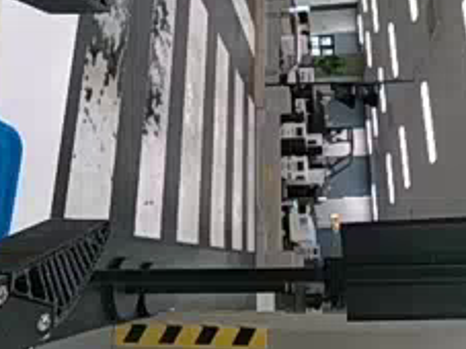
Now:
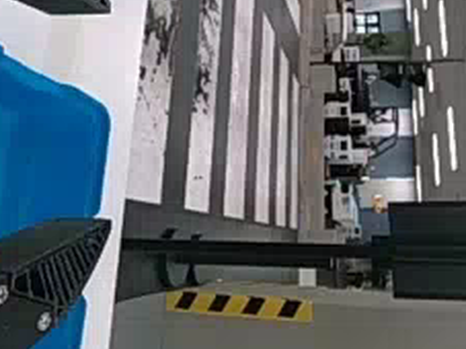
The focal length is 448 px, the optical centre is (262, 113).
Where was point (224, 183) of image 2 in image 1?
[177, 208]
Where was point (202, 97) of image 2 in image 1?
[153, 119]
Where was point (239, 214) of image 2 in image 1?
[193, 239]
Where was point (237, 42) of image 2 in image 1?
[190, 62]
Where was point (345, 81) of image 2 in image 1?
[301, 101]
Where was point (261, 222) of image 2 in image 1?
[217, 247]
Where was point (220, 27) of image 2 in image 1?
[172, 48]
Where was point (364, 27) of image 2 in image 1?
[318, 49]
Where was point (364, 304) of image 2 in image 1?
[318, 329]
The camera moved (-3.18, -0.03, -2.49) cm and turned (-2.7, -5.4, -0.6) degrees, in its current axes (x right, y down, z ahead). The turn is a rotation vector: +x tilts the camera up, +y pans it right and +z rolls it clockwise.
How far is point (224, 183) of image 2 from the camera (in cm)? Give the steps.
In image 1: (177, 208)
Lens distortion: small
Corrected for the turn = (177, 208) rotated by (2.7, 5.4, 0.6) degrees = (220, 184)
Shift in x = 220 − 224 = -4 px, too small to triangulate
Estimated depth ≈ 344.2 cm
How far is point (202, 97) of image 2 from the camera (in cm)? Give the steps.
In image 1: (153, 119)
Lens distortion: small
Corrected for the turn = (153, 119) rotated by (2.7, 5.4, 0.6) degrees = (197, 97)
Shift in x = 197 − 202 = -5 px, too small to triangulate
Estimated depth ≈ 302.5 cm
